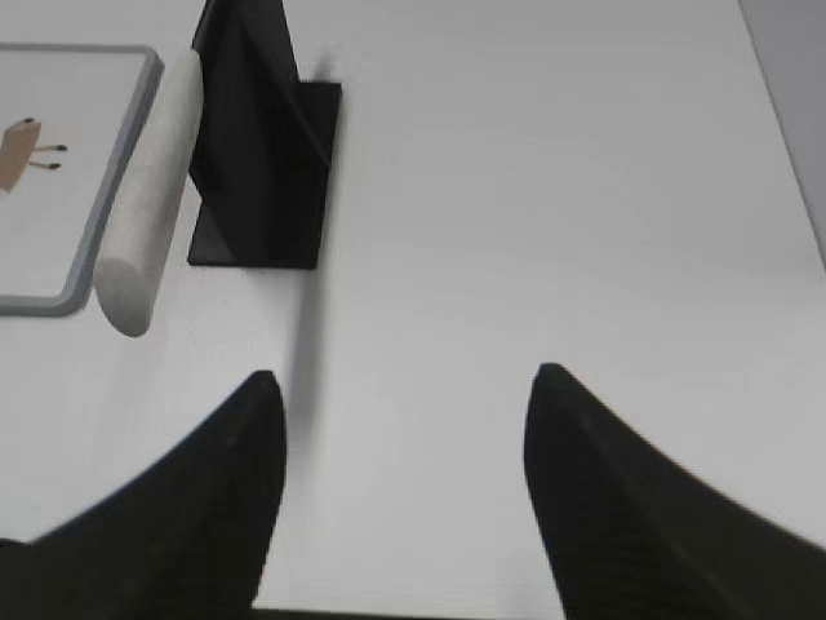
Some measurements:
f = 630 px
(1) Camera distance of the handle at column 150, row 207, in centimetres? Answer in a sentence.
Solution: The depth of the handle at column 150, row 207 is 23.1 cm.
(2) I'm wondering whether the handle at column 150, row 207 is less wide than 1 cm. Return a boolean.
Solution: False
